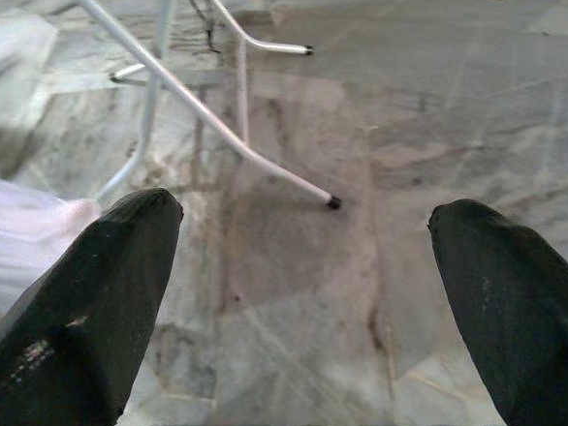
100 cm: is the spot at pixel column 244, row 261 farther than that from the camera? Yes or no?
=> no
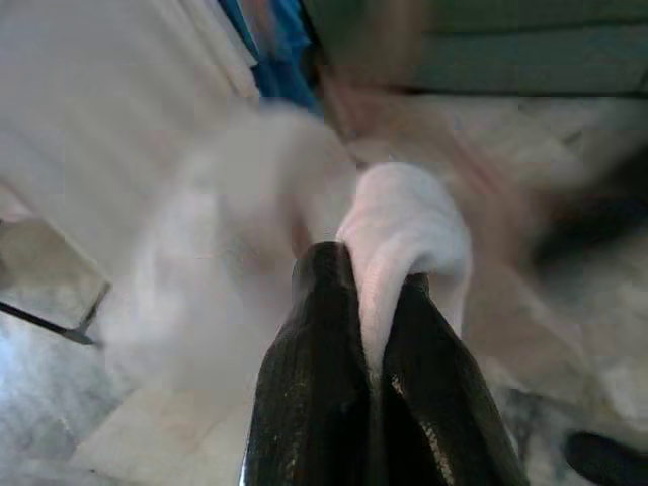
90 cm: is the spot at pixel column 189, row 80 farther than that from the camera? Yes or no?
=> no
